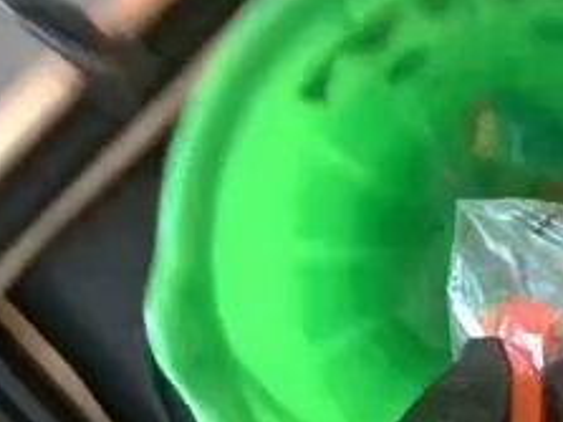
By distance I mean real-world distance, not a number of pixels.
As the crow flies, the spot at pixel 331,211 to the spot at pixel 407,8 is 0.073 m.
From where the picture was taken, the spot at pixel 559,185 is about 0.272 m away.
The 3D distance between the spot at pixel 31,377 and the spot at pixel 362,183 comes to 0.154 m.
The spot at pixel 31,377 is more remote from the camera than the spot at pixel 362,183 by 0.062 m.
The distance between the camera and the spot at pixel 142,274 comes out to 0.336 m.
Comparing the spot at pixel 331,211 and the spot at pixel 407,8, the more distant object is the spot at pixel 331,211.
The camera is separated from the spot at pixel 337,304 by 0.260 m.
